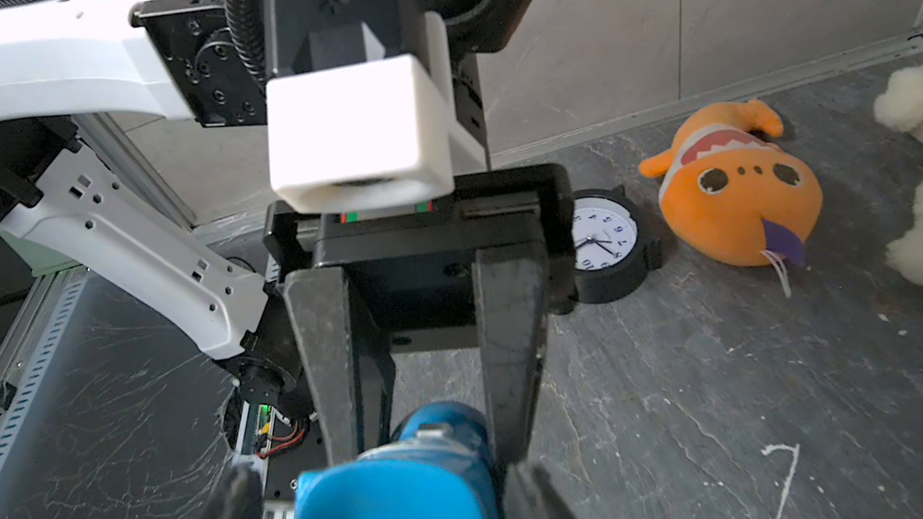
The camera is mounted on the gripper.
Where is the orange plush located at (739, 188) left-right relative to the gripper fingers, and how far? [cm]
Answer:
right by 28.4
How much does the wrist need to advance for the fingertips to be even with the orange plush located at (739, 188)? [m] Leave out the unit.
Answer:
0.330
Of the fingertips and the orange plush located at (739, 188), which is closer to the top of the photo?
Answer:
the orange plush located at (739, 188)
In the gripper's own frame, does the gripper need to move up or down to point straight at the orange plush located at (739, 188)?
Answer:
down
